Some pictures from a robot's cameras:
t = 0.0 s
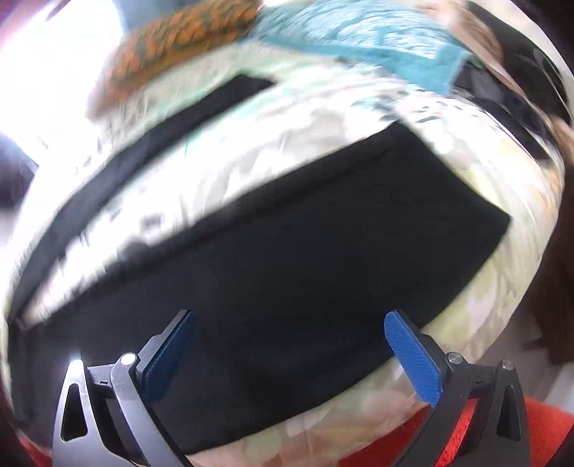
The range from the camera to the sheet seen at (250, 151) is 19.1 cm.
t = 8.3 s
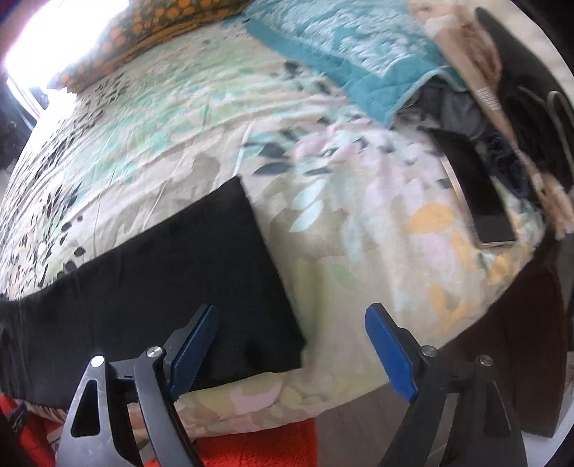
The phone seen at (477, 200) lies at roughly 16.5 cm from the camera.
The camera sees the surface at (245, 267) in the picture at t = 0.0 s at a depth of 13.6 cm.
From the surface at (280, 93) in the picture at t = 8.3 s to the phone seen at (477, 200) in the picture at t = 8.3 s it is 27.3 cm.
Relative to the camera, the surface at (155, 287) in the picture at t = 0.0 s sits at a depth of 14.2 cm.
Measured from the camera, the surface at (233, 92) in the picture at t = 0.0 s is 27.6 cm away.
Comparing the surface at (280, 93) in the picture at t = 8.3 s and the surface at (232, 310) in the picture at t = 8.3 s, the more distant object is the surface at (280, 93) in the picture at t = 8.3 s.
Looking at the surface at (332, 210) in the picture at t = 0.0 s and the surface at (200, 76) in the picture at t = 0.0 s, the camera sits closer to the surface at (332, 210) in the picture at t = 0.0 s.
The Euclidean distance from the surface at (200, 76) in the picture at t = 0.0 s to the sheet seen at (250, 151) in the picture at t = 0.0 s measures 47.5 cm.
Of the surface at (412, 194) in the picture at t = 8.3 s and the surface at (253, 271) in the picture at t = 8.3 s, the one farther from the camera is the surface at (412, 194) in the picture at t = 8.3 s.
